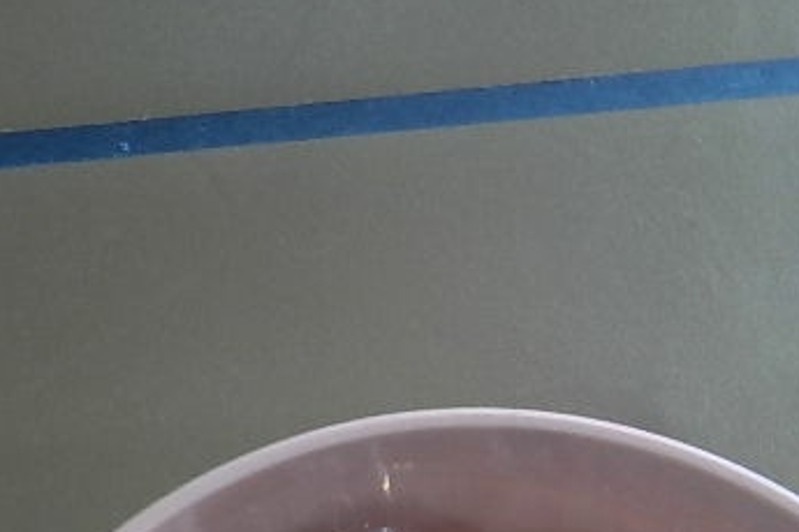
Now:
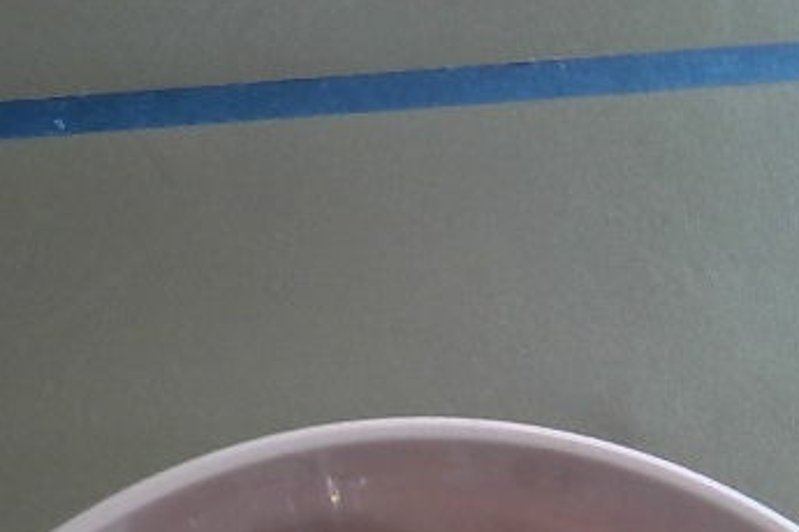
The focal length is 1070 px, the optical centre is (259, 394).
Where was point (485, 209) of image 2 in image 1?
[521, 218]
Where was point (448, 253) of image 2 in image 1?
[487, 259]
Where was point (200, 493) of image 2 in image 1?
[270, 479]
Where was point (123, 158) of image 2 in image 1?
[184, 177]
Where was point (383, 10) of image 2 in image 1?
[423, 34]
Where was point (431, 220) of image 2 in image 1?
[471, 229]
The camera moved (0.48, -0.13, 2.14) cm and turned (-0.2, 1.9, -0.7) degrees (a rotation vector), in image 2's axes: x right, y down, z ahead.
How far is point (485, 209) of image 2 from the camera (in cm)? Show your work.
Same point in image 1: (521, 218)
Lens distortion: small
With the camera's turn undone = (521, 218) rotated by (0.2, -1.9, 0.7) degrees = (486, 218)
Shift in y = 218 − 209 = 9 px, too small to triangulate
Depth by eye ≈ 27.1 cm
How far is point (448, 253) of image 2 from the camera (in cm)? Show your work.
Same point in image 1: (487, 259)
Lens distortion: small
With the camera's turn undone = (487, 259) rotated by (0.2, -1.9, 0.7) degrees = (452, 259)
Shift in y = 259 − 253 = 6 px, too small to triangulate
Depth by eye ≈ 27.0 cm
